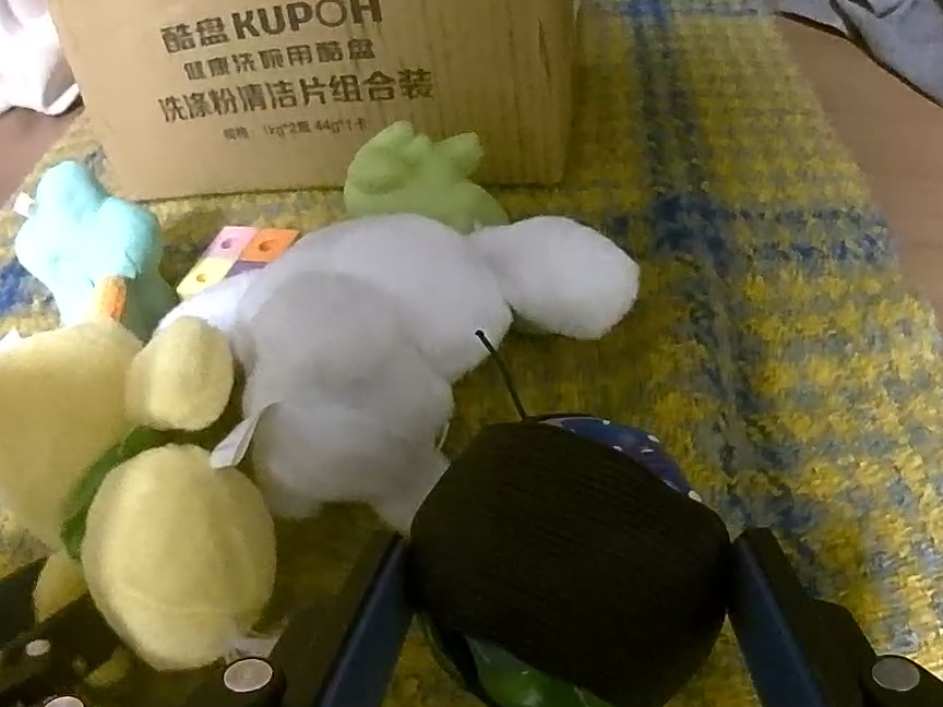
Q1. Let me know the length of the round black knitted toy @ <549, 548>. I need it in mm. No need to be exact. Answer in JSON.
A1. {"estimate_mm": 54}

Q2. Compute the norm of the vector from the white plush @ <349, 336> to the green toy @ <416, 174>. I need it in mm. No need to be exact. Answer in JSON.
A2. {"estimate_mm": 95}

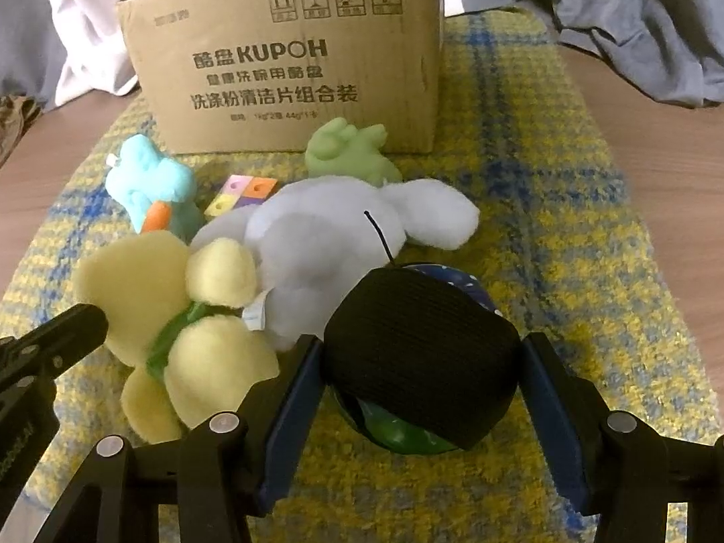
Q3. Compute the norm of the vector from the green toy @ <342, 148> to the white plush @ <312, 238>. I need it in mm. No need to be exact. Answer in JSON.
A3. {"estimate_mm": 89}

